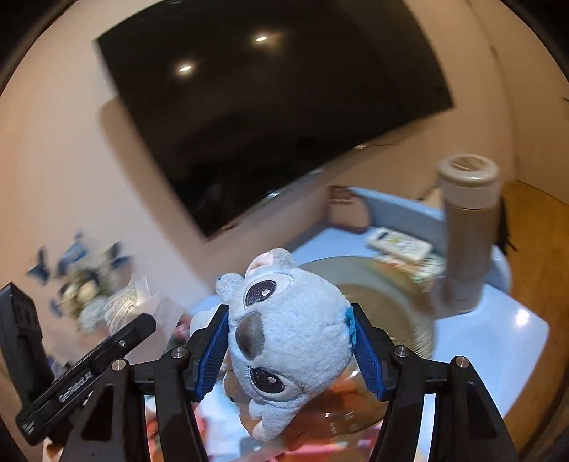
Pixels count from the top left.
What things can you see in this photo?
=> There is a pale plush toy held in a black gripper, a large dark TV screen, a cylindrical container with a silvery lid, a round glass-like dish, a brown pouch-like item, some flowers and a pale shelf or table.
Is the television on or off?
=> It looks off.
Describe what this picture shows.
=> A black gripper holds a pale blue-grey stuffed animal above a cluttered light-coloured surface, with a big screen on the wall behind.
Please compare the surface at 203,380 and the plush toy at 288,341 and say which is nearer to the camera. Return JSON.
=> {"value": "surface at 203,380"}
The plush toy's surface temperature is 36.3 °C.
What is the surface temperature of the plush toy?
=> The plush toy's surface temperature is 36.3 °C.
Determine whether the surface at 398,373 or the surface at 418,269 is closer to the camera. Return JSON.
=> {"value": "surface at 398,373"}
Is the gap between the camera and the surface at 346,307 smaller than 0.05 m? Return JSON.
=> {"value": false}
